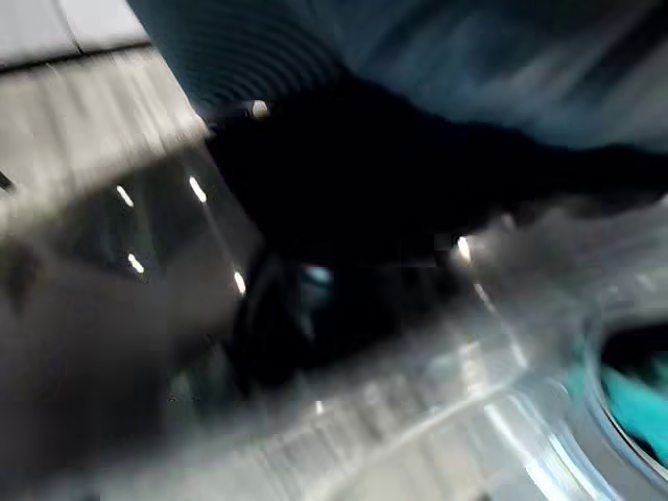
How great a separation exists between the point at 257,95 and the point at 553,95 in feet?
0.273

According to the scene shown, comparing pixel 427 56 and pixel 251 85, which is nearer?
pixel 427 56

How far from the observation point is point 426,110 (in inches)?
3.42

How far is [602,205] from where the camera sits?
10.4cm

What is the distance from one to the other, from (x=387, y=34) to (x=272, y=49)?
3.5 centimetres

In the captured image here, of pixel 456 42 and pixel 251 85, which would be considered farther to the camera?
pixel 251 85

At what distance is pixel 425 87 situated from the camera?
0.261 ft

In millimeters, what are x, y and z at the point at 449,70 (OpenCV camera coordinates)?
(25, -45, 74)

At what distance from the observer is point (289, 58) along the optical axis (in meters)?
0.092

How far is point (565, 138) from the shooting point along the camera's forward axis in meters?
0.080

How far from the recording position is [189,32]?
0.108 metres

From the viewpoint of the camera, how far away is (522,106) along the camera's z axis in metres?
0.076

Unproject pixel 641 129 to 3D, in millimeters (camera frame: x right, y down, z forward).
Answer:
(68, -31, 72)

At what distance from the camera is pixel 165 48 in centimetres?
11.1

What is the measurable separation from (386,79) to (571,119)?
1.74 inches

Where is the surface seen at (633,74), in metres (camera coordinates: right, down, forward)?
(0.060, -0.040, 0.066)

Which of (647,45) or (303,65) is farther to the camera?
(303,65)

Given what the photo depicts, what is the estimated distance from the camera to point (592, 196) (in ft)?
0.334

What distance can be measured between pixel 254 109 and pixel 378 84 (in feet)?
0.148

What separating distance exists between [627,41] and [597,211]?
65 millimetres
